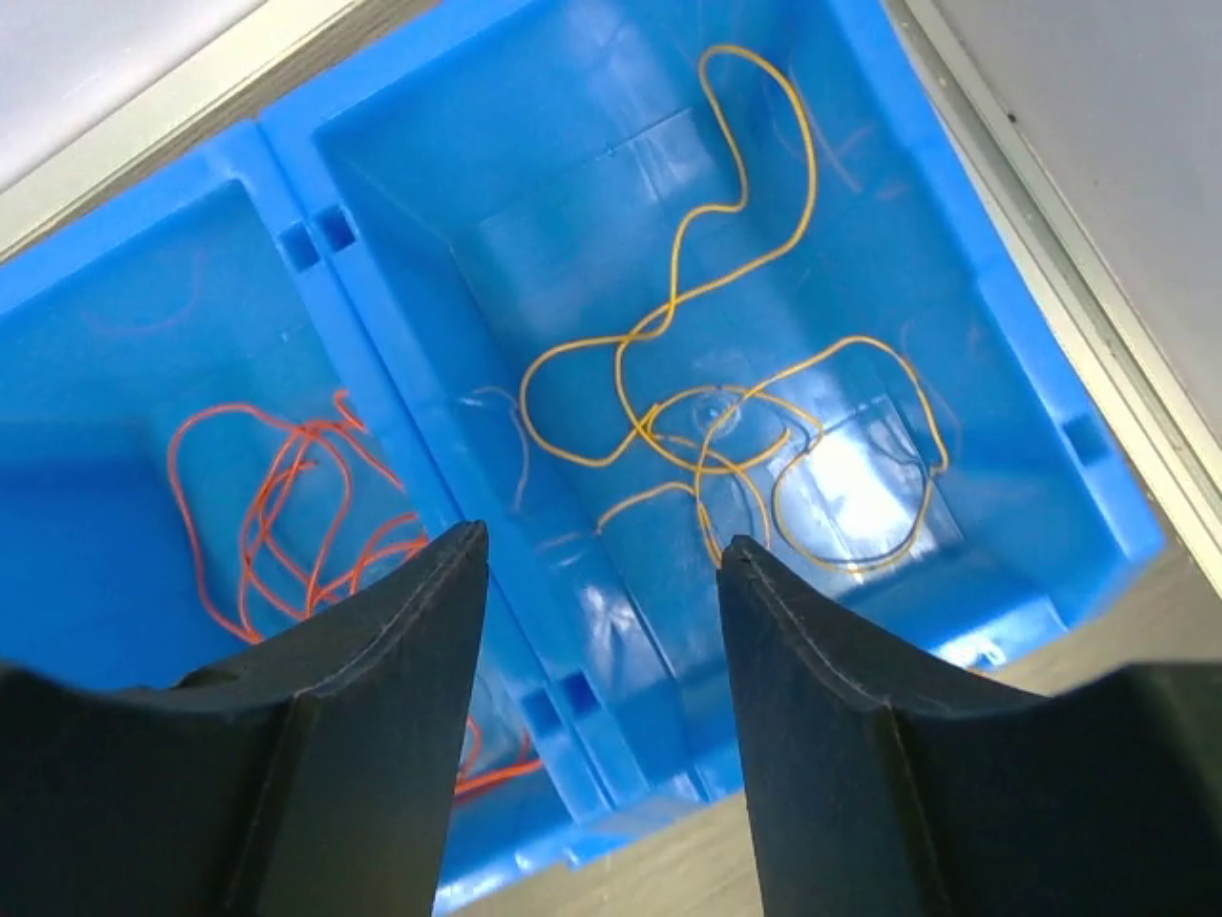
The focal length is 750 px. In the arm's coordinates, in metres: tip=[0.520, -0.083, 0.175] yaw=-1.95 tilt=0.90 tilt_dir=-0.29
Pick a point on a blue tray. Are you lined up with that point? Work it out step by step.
Blue tray: pixel (499, 170)
Going straight down, the gripper lands at: (644, 511)
Gap right in the image ≈ -0.050 m
Gap up in the image ≈ 0.119 m
Image right, in the arm's axes = (cos(yaw), sin(yaw)) = (cos(-1.95), sin(-1.95)) = (-0.370, -0.929)
Image up, in the arm's axes = (-sin(yaw), cos(yaw)) = (0.929, -0.370)
Move = gap right × image right + gap up × image up = -0.050 × (-0.370, -0.929) + 0.119 × (0.929, -0.370) = (0.129, 0.002) m
Target = tip + move = (0.520, -0.083) + (0.129, 0.002) = (0.649, -0.081) m
Distance to move = √(0.129² + 0.002²) = 0.129 m
Lined up (within 0.02 m)? 0.129 ≥ 0.02, so no
